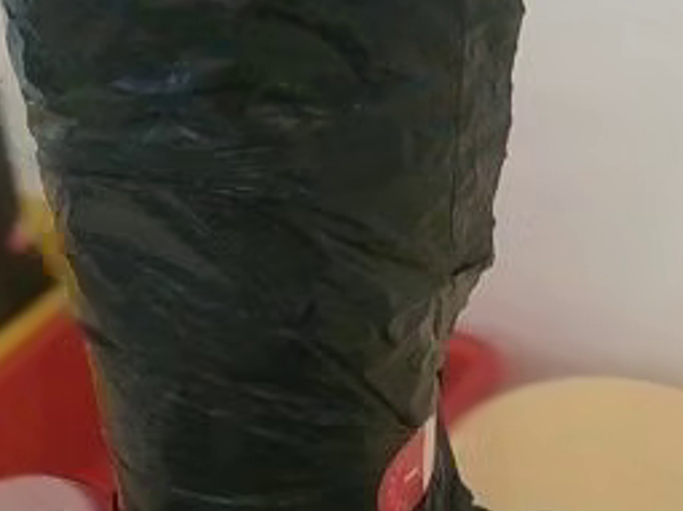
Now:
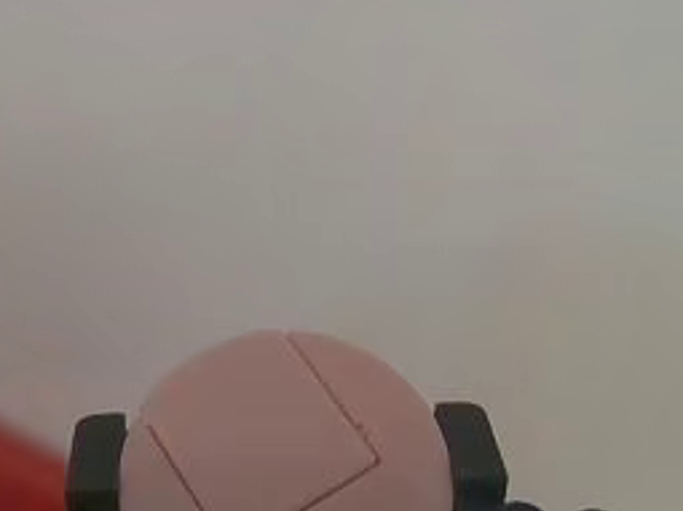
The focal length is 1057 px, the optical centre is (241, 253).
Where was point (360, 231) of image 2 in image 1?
out of view
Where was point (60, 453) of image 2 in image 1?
hidden
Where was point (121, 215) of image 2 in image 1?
out of view
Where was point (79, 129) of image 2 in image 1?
out of view
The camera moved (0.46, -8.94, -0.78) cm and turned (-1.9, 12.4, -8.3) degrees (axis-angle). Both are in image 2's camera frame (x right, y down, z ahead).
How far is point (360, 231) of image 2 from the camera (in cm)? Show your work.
In image 1: out of view, so can't triangulate
Depth ~ 32.2 cm
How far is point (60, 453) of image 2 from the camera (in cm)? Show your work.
In image 1: hidden, so can't triangulate
Depth ~ 44.5 cm
